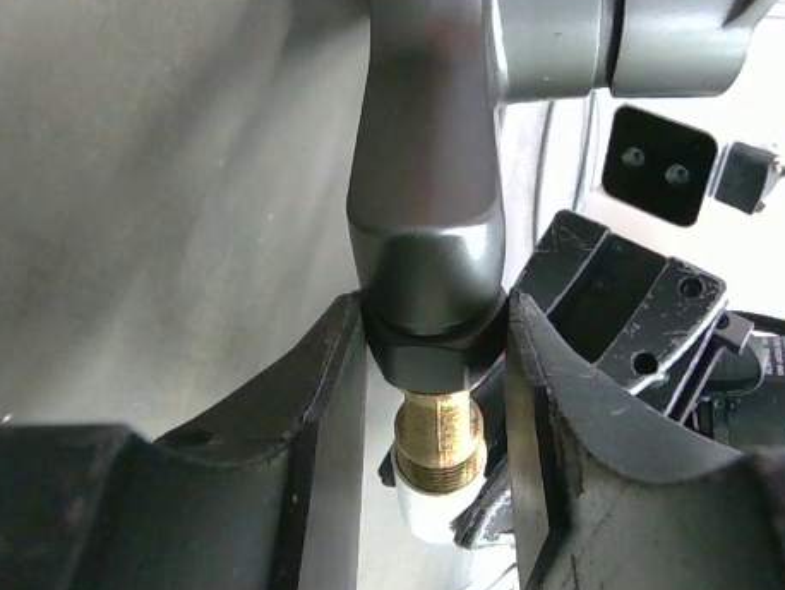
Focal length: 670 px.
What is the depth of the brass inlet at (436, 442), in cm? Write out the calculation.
Physical size ≈ 2.1 cm
Opposite edges: (396, 444), (484, 441)
Size in pixels = √((484 - 396)² + (444 - 441)²) = 88 px
Depth = focal length · physical size / size in pixels = 670 · 2.1 / 88 = 16.0 cm
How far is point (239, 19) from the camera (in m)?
0.17
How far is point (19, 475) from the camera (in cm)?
3.4
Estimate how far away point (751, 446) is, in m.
0.28
